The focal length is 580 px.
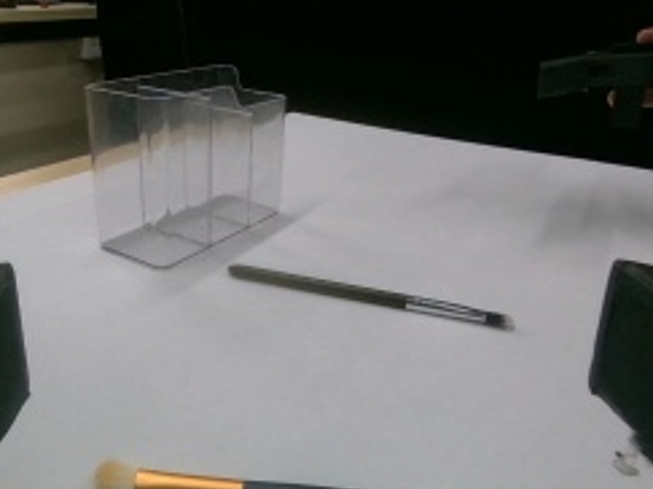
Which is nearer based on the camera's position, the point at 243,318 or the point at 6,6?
the point at 243,318

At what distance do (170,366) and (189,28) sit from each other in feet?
4.067

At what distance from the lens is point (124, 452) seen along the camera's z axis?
201 millimetres

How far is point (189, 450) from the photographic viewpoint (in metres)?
0.207

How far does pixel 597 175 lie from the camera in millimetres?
569

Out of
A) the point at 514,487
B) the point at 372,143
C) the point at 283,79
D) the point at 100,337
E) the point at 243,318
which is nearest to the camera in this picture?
the point at 514,487

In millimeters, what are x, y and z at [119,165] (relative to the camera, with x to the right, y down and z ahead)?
(-118, -45, 318)

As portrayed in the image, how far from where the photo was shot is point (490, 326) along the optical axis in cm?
30.9

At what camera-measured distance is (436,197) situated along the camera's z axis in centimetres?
48.6

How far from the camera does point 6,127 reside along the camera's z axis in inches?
58.62

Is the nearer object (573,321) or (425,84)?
(573,321)

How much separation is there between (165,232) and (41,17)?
109.6 centimetres

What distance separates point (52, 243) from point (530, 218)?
0.342 metres

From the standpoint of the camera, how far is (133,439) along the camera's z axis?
8.19 inches

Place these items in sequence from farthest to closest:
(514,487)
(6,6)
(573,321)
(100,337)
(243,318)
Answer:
(6,6) → (573,321) → (243,318) → (100,337) → (514,487)

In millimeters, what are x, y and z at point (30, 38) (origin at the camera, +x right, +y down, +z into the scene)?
(-628, -439, 1162)

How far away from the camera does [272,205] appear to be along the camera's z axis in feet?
1.368

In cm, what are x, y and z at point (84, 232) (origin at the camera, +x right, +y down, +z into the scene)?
(-16.1, -0.8, 37.0)

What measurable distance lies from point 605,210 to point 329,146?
260 millimetres

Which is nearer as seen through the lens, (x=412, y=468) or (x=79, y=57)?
(x=412, y=468)

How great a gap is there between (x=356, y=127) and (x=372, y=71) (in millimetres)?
413

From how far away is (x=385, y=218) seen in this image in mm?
437

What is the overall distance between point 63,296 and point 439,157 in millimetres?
410
